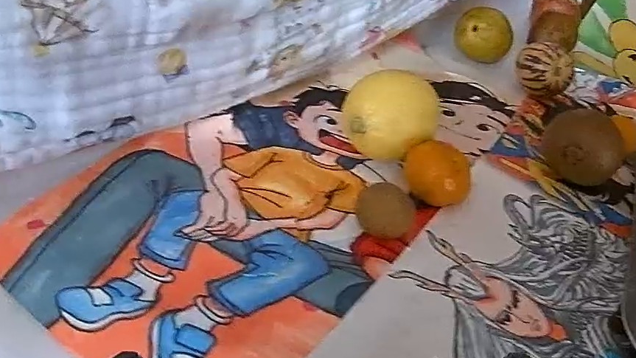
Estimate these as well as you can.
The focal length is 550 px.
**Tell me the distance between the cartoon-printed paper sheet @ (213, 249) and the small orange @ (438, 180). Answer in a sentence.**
The vector from the cartoon-printed paper sheet @ (213, 249) to the small orange @ (438, 180) has a length of 126 mm.

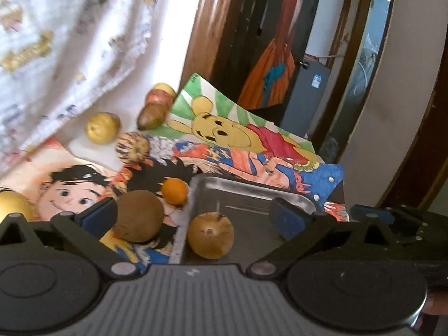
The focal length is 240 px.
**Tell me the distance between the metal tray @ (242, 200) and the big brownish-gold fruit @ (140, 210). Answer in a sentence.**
The vector from the metal tray @ (242, 200) to the big brownish-gold fruit @ (140, 210) has a length of 169 mm.

